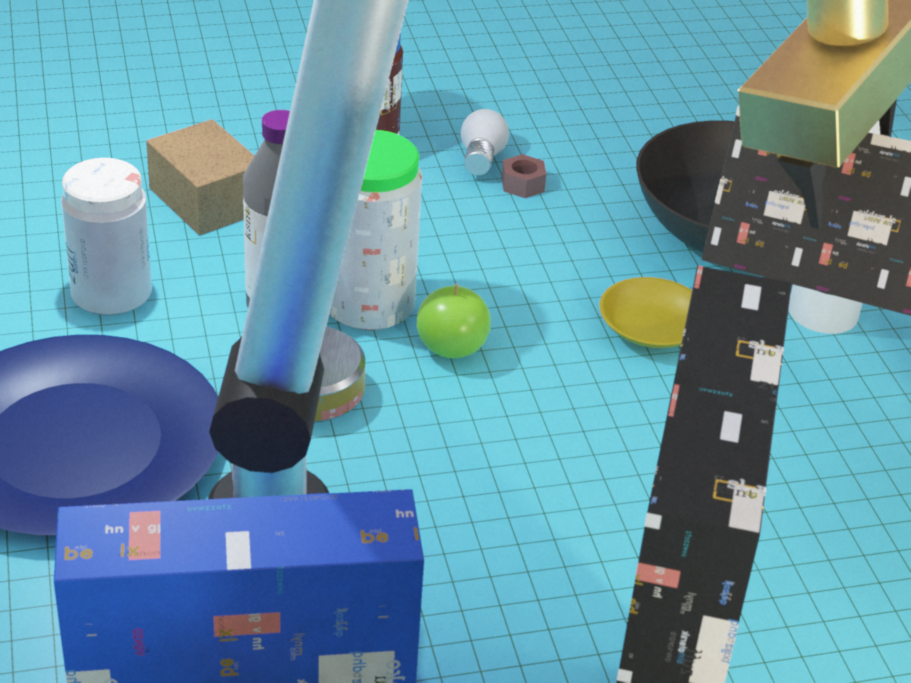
Is the plate located at x=98, y=426 more in the foreground than the bulb located at x=483, y=140? Return a boolean. True
As seen in the photo, which lies farther from the camera: the box located at x=200, y=174 or the point at x=368, y=87? The box located at x=200, y=174
Distance of the bulb located at x=483, y=140 relative to the box located at x=200, y=174? 0.27 meters
Of the point at x=733, y=261 and the point at x=387, y=427, which has the smaller depth? The point at x=733, y=261
The jar located at x=106, y=236 is how far from the camera? 1.35 meters
Work out how far the point at x=360, y=10 is from the camera's viewpoint. 0.92 meters
Camera distance of the point at x=322, y=618? 1.01 meters
how far the point at x=733, y=261 from the point at x=360, y=10 0.28 meters
